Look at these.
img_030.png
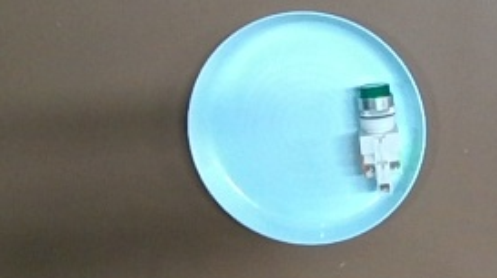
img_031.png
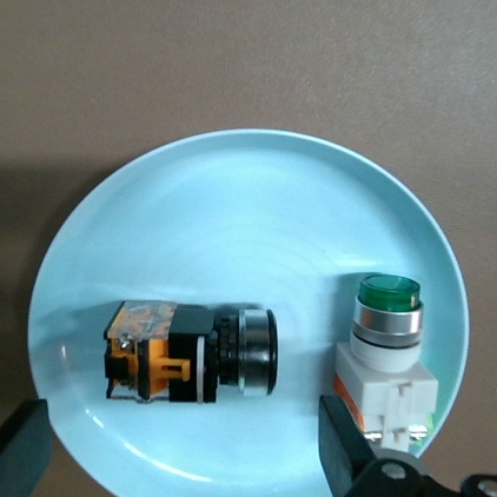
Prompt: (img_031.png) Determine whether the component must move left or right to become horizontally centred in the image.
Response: right

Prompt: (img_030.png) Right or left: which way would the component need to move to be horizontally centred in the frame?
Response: left

